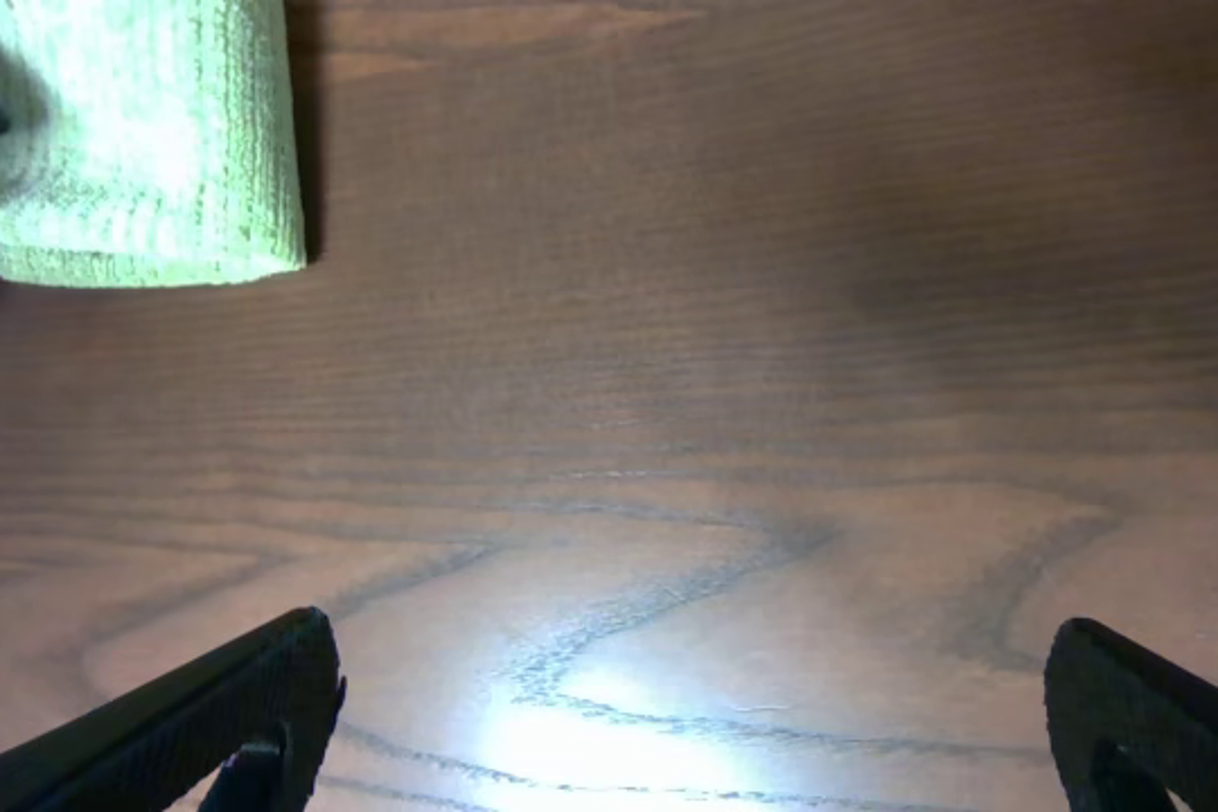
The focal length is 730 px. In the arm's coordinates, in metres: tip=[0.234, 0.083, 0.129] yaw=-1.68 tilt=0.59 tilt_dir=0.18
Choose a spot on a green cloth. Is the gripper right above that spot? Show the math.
Green cloth: pixel (136, 181)
Where the gripper would land: (767, 570)
Gap right in the picture ~ -0.214 m
Gap up in the picture ~ 0.128 m
Picture right, in the arm's axes = (cos(yaw), sin(yaw)) = (cos(-1.68), sin(-1.68)) = (-0.109, -0.994)
Picture up, in the arm's axes = (-sin(yaw), cos(yaw)) = (0.994, -0.109)
Move = gap right * picture right + gap up * picture up = -0.214 * (-0.109, -0.994) + 0.128 * (0.994, -0.109) = (0.151, 0.199) m
Goal = tip + move = (0.234, 0.083) + (0.151, 0.199) = (0.385, 0.282) m
Length of the move = sqrt(0.151**2 + 0.199**2) = 0.250 m
Lined up (within 0.02 m)? 0.250 >= 0.02, so no
